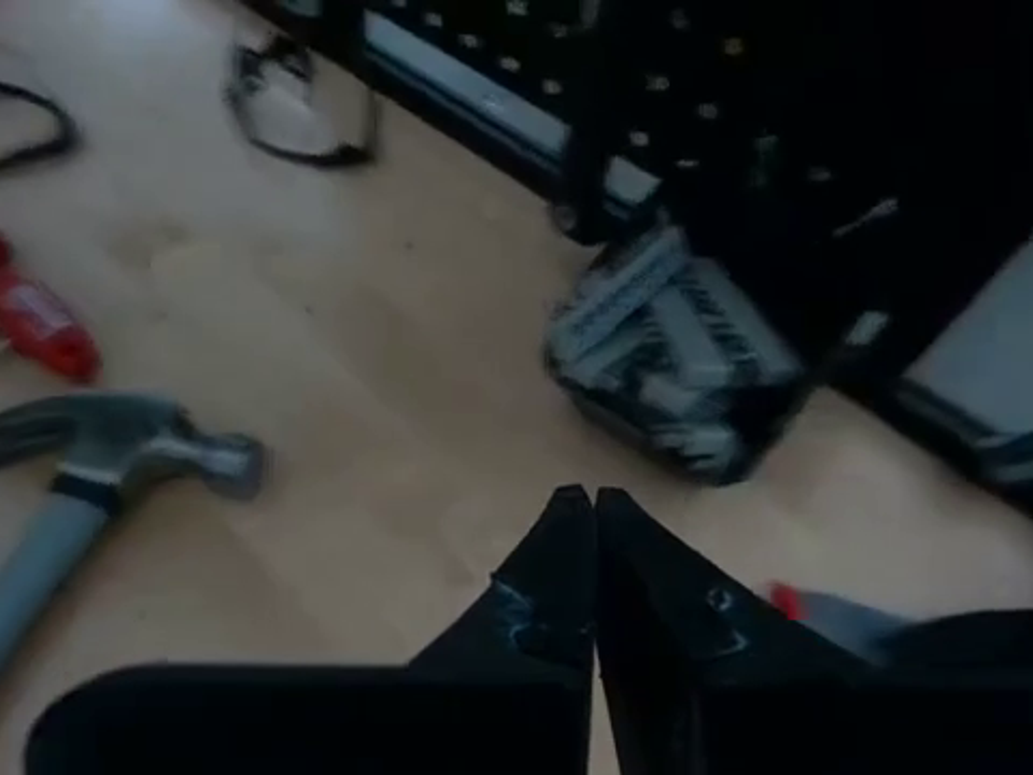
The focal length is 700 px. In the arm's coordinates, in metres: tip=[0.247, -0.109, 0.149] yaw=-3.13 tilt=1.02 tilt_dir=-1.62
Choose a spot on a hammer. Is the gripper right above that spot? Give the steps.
Hammer: at (132, 442)
Spot straight below the gripper: (504, 736)
Gap right in the picture ≈ -0.145 m
Gap up in the picture ≈ 0.094 m
Picture right, in the arm's axes = (cos(yaw), sin(yaw)) = (cos(-3.13), sin(-3.13)) = (-1.000, -0.012)
Picture up, in the arm's axes = (-sin(yaw), cos(yaw)) = (0.012, -1.000)
Move = gap right × picture right + gap up × picture up = -0.145 × (-1.000, -0.012) + 0.094 × (0.012, -1.000) = (0.146, -0.092) m
New position = tip + move = (0.247, -0.109) + (0.146, -0.092) = (0.393, -0.201) m
Length of the move = √(0.146² + (-0.092)²) = 0.173 m
Lined up (within 0.02 m)? 0.173 ≥ 0.02, so no
